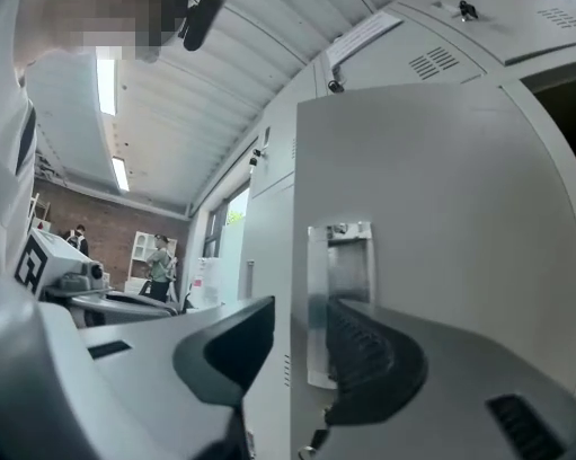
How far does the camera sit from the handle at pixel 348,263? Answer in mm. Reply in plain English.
Its depth is about 108 mm.
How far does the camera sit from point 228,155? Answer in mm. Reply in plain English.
Its depth is about 2264 mm.
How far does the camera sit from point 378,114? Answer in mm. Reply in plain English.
Its depth is about 119 mm.
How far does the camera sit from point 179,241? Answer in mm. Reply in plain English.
Its depth is about 3949 mm.
